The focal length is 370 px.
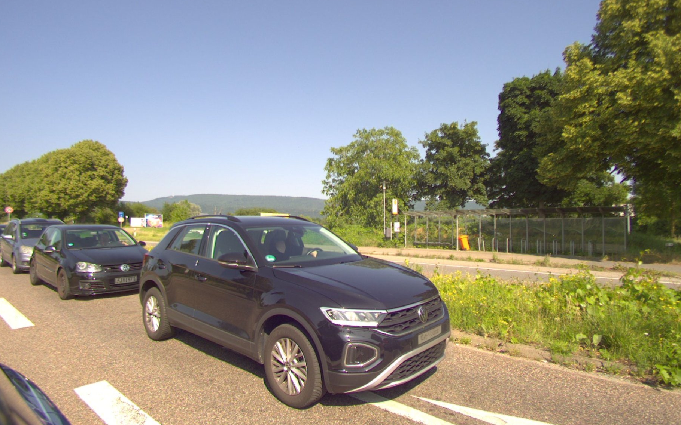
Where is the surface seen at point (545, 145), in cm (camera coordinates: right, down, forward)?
(1269, -403, 2342)

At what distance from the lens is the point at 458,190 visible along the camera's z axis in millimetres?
29201

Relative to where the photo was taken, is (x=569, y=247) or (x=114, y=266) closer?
(x=114, y=266)

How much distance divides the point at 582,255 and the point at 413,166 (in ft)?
50.8

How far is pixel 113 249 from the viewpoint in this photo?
7795mm

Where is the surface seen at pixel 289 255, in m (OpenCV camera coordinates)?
(-0.67, 0.54, 4.86)

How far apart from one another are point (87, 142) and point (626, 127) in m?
81.5

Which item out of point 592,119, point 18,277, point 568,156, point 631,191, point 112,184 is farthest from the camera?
point 112,184

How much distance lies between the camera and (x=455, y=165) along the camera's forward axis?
106ft

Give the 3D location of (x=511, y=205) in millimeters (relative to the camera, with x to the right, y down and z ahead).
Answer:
(14894, -620, 32849)

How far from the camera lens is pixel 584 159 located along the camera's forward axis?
1972 cm

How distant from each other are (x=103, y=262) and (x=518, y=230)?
2714cm

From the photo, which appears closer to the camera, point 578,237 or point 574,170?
point 574,170

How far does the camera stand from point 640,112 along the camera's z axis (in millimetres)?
17082

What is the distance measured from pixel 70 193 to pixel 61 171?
469cm

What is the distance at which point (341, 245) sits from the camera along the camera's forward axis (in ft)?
14.8

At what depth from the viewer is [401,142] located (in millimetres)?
33745

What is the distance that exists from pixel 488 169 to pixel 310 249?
101 feet

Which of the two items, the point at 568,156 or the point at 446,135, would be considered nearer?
the point at 568,156

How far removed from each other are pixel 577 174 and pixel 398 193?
1462 cm

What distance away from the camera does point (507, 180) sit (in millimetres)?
29484

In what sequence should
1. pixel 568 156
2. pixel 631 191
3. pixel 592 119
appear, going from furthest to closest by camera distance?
pixel 631 191
pixel 568 156
pixel 592 119

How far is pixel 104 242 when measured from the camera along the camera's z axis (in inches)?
354
